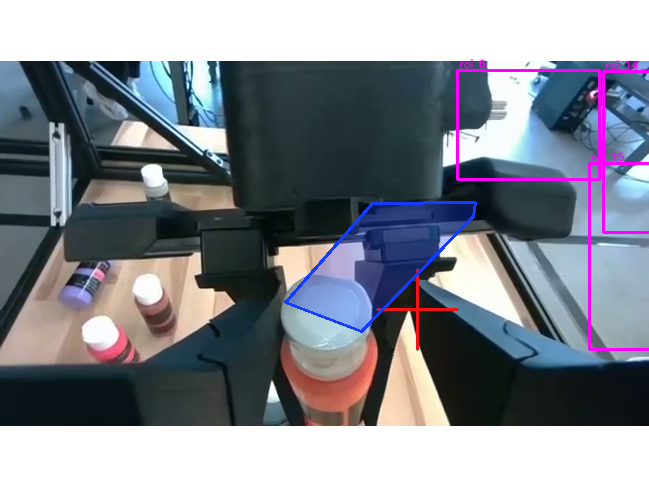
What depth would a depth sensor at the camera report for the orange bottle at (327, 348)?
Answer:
About 9.3 cm
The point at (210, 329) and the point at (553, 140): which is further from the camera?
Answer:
The point at (553, 140)
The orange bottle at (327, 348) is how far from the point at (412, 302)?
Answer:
About 3.3 cm
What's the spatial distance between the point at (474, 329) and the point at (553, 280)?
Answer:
About 208.9 cm
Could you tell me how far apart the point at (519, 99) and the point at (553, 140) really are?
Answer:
About 76.6 cm
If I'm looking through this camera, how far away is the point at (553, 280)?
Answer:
About 176.6 cm
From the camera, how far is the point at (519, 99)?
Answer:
About 335.7 cm
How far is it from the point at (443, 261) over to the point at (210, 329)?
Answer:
About 8.9 cm
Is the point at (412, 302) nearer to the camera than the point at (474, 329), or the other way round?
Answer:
The point at (474, 329)
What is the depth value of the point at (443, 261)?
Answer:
About 12.5 cm
